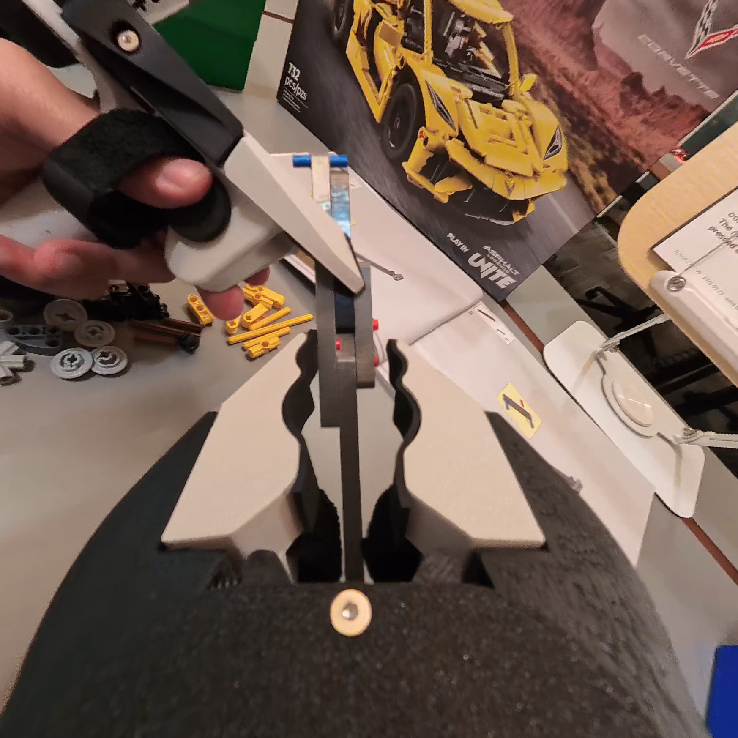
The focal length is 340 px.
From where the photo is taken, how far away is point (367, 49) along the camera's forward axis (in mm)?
359

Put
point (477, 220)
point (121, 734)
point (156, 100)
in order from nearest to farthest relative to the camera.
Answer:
1. point (121, 734)
2. point (156, 100)
3. point (477, 220)

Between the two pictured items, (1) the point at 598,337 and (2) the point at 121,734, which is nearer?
(2) the point at 121,734

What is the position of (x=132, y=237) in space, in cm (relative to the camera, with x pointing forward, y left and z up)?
(12.4, 8.7, 4.8)

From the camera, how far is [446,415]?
93 mm

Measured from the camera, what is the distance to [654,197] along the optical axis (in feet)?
0.994

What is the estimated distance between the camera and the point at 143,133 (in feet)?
0.359

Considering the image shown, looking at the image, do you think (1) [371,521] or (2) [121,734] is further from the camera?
(1) [371,521]

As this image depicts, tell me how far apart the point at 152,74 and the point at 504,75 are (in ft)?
1.083

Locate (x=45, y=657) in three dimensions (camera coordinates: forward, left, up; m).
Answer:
(0.046, 0.046, -0.041)

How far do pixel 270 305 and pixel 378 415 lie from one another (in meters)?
0.118

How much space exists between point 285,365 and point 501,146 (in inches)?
13.78

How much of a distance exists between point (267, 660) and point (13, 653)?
0.164 meters

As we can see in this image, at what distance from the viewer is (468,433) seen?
0.285 ft

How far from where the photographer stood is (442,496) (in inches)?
2.79

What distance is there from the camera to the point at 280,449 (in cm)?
8.1

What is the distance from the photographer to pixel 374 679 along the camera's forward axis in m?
0.042

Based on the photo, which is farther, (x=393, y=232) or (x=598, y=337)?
(x=598, y=337)

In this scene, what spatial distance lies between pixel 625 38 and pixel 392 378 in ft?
1.120

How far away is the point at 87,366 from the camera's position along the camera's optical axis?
7.17 inches

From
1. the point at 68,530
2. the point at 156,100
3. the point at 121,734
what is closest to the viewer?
the point at 121,734

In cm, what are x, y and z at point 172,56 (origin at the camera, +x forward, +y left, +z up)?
(10.3, 5.9, 9.4)

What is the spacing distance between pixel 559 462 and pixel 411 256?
25.0cm
